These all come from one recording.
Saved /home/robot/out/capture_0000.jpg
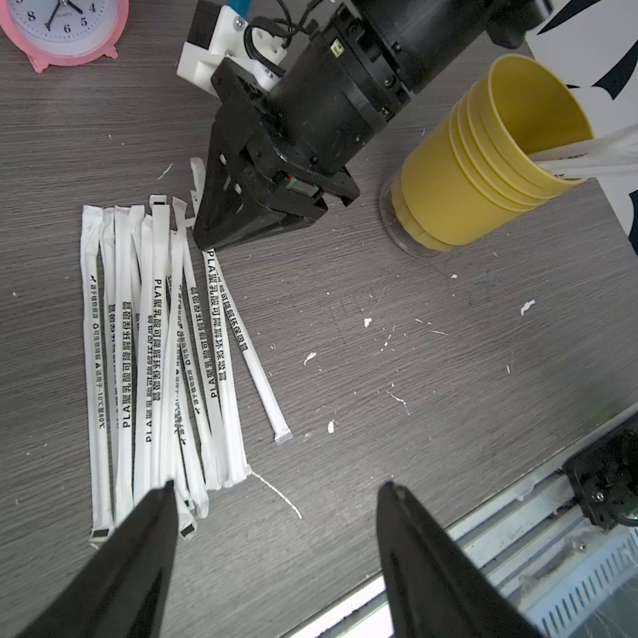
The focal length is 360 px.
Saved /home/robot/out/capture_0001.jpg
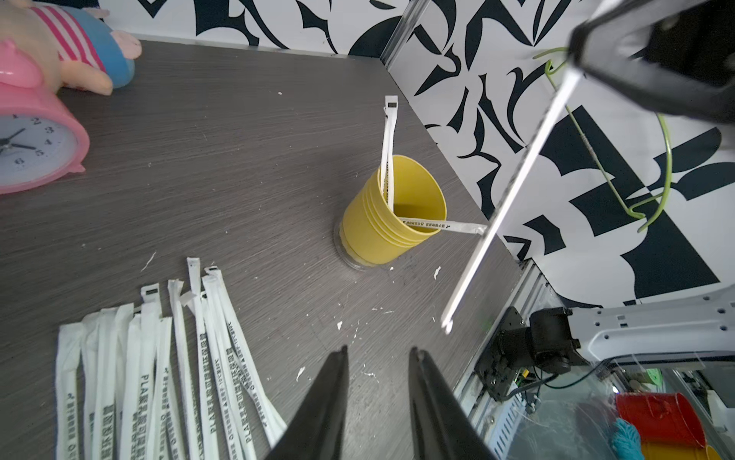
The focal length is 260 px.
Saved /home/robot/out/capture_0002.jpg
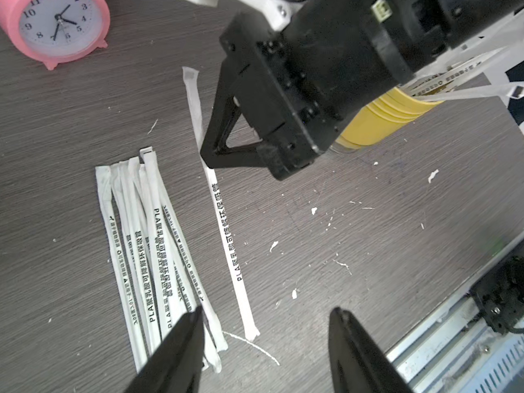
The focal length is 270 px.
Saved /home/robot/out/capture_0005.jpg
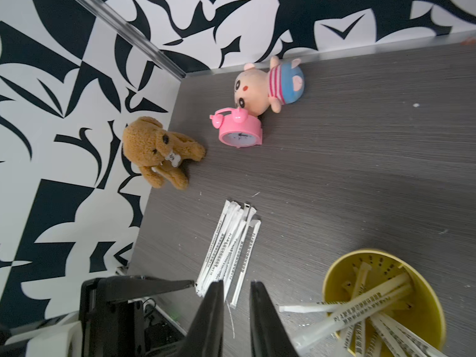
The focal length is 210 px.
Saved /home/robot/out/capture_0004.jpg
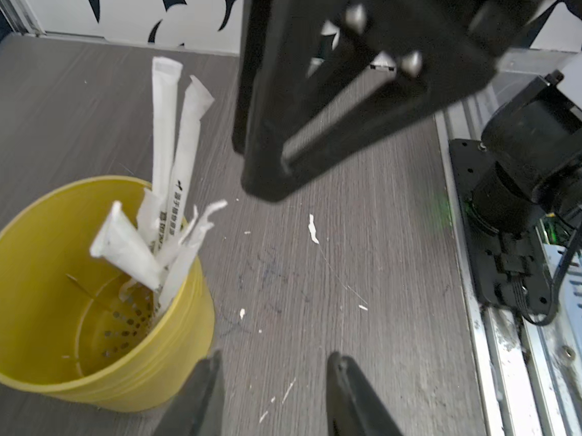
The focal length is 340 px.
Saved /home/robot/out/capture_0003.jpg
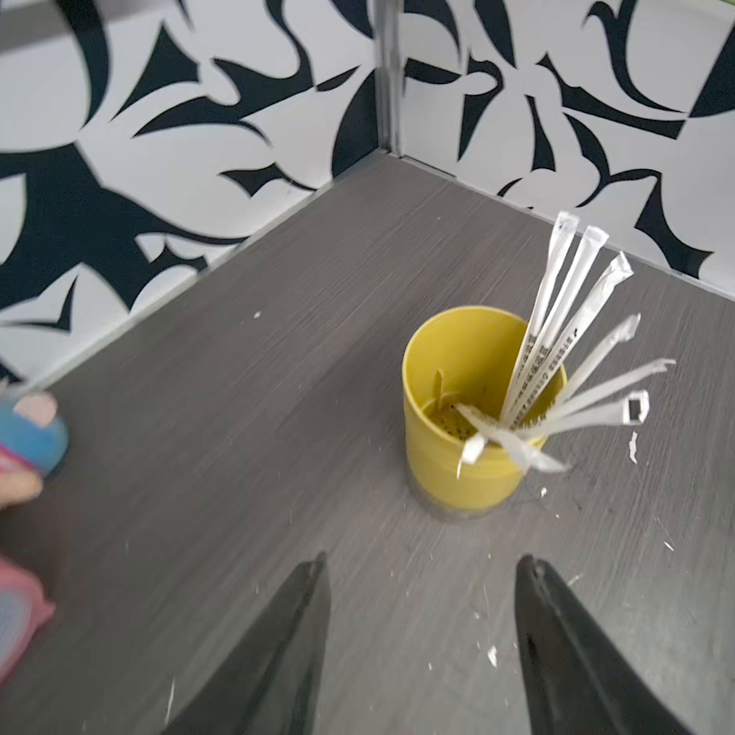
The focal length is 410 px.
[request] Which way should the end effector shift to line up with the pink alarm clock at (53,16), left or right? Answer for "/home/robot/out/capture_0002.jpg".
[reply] left
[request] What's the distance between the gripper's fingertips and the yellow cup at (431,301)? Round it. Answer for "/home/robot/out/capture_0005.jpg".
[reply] about 27 cm
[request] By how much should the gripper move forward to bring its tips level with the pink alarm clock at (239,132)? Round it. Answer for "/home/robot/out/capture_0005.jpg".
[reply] about 40 cm
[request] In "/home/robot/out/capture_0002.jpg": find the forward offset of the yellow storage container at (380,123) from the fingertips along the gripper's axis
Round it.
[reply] about 26 cm
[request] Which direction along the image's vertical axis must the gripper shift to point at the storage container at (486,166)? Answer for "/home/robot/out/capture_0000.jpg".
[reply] up
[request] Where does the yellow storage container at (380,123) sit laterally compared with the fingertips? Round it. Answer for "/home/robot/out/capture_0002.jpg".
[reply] right by 14 cm
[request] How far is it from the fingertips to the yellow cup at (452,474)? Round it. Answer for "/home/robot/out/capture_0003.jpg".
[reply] about 20 cm
